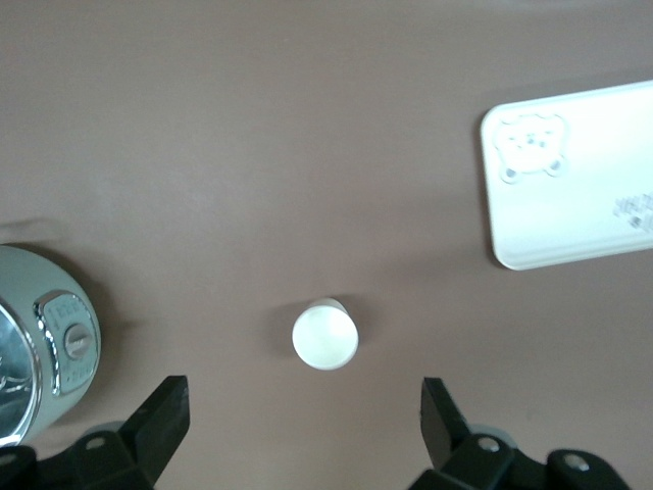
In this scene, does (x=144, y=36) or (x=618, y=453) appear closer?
(x=144, y=36)

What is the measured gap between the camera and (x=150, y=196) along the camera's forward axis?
1.723 feet

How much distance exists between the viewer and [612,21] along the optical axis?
0.516 meters

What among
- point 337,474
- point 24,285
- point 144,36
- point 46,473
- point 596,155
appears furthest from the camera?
point 337,474

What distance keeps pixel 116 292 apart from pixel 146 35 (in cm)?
34.0

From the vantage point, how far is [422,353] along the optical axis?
565mm

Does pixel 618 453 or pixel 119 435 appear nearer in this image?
pixel 119 435

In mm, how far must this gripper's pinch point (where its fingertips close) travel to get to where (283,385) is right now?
425

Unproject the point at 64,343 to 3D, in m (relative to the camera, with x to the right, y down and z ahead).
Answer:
(-0.302, 0.107, 0.446)

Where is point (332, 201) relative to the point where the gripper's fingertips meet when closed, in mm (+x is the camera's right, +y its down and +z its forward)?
(13, -127, 369)

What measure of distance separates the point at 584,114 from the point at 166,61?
55.5 cm

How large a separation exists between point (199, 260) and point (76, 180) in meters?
0.192

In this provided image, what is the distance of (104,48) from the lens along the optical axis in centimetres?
50.0

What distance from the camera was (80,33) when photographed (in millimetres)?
497

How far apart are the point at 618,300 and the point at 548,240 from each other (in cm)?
14.2

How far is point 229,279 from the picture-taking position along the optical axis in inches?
21.36

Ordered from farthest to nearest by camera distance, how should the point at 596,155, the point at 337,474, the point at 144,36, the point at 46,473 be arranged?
the point at 337,474 > the point at 596,155 > the point at 144,36 > the point at 46,473

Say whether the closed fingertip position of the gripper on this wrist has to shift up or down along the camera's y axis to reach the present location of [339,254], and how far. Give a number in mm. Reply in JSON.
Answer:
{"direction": "up", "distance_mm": 55}

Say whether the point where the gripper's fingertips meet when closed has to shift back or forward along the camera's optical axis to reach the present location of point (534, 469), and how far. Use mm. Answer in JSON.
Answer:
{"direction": "back", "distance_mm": 63}

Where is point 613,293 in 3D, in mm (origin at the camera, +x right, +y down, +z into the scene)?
(408, 63, 563)

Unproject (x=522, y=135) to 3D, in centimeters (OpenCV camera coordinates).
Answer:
(26.0, -15.3, 52.8)

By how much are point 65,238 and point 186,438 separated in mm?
327

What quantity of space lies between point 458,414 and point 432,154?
0.456 m

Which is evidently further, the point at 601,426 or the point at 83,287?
the point at 601,426

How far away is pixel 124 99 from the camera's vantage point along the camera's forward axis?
0.508m

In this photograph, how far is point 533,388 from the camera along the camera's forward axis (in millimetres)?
577

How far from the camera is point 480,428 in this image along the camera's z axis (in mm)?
582
